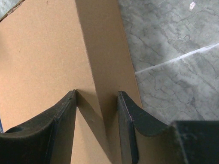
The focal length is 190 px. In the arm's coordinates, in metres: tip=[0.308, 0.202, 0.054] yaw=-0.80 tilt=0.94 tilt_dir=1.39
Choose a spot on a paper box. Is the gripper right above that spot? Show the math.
Paper box: pixel (49, 42)
Where the gripper would land: (98, 94)
Error right in the picture ≈ -0.039 m
Error up in the picture ≈ 0.042 m
Picture right, in the arm's axes = (cos(yaw), sin(yaw)) = (cos(-0.80), sin(-0.80)) = (0.697, -0.717)
Picture up, in the arm's axes = (-sin(yaw), cos(yaw)) = (0.717, 0.697)
Move = error right · picture right + error up · picture up = -0.039 · (0.697, -0.717) + 0.042 · (0.717, 0.697) = (0.003, 0.057) m
New position = tip + move = (0.308, 0.202) + (0.003, 0.057) = (0.311, 0.259) m
Distance to move = √(0.003² + 0.057²) = 0.057 m
Lined up (within 0.02 m)? 0.057 ≥ 0.02, so no
